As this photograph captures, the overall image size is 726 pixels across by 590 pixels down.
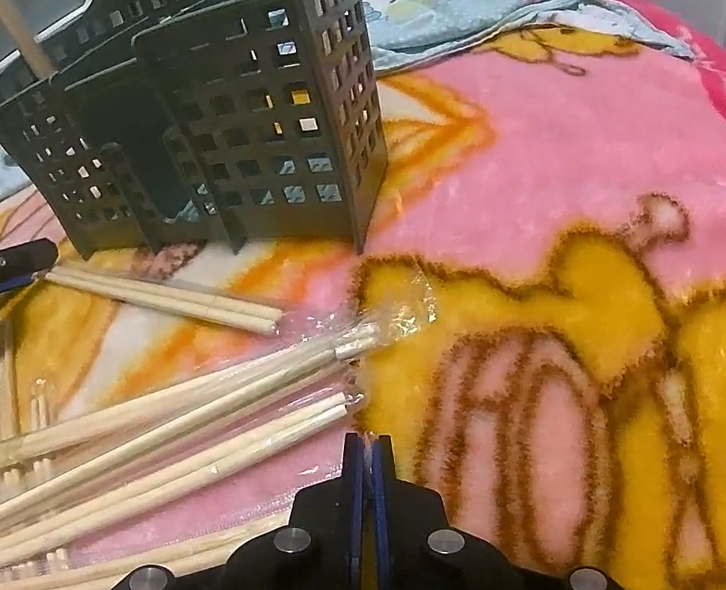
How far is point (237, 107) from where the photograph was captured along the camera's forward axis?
0.480ft

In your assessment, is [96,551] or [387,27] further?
[387,27]

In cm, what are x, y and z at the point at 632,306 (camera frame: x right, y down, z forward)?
(9.5, 0.2, 14.2)

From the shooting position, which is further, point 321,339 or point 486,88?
point 486,88

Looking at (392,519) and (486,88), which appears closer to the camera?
(392,519)

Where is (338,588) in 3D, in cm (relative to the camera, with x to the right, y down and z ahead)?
(-0.4, 4.8, 6.5)

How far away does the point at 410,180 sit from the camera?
20.8 cm

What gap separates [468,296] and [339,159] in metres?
0.066

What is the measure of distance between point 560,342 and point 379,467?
7.5 cm

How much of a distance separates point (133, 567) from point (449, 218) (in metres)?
0.174

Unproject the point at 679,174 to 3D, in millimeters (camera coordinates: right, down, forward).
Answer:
(154, -63, 181)

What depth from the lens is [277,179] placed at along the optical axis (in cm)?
17.0

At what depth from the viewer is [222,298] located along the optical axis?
0.175 m

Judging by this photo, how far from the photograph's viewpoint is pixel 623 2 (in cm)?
38.9

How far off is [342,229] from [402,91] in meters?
0.142

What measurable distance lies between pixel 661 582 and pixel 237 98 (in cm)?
19.6

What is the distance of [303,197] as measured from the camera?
17.9 cm

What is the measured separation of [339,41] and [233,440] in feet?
0.458

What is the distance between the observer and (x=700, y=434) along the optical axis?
0.107 metres

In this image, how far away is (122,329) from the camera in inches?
7.25

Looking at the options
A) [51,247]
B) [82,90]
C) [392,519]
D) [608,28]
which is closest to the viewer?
[392,519]

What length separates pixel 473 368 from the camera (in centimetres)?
14.0

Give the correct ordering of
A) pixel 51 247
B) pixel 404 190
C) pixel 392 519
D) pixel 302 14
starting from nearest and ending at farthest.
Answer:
pixel 392 519 → pixel 302 14 → pixel 404 190 → pixel 51 247
